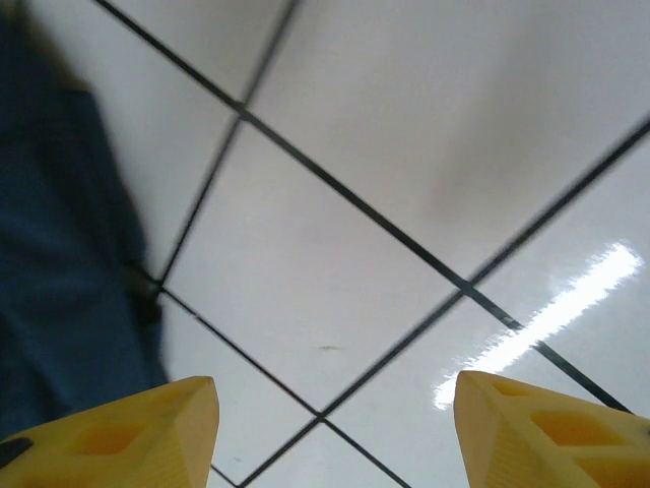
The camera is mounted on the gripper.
Q: How far does the spot at 240,429 lie from the point of view of this shot in m?
A: 0.218 metres
Q: closer one? the spot at 314,303 / the spot at 272,102
A: The spot at 272,102
Q: Find the real distance, not the image one, between the spot at 272,102 and the spot at 29,454. Report lengths in m.
A: 0.114 metres
